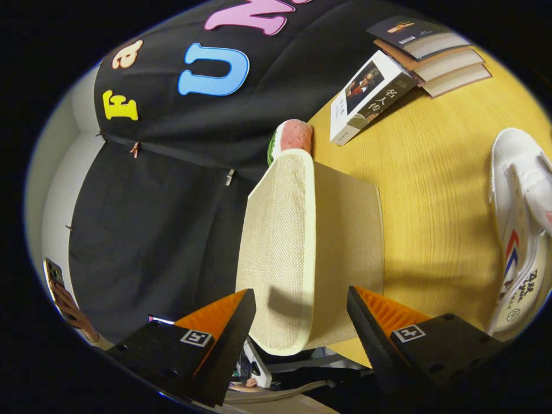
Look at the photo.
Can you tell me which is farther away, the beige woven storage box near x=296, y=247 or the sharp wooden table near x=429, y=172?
The sharp wooden table.

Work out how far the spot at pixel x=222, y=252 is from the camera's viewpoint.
101.2 cm.

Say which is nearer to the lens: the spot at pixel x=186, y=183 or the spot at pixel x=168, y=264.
The spot at pixel x=168, y=264.

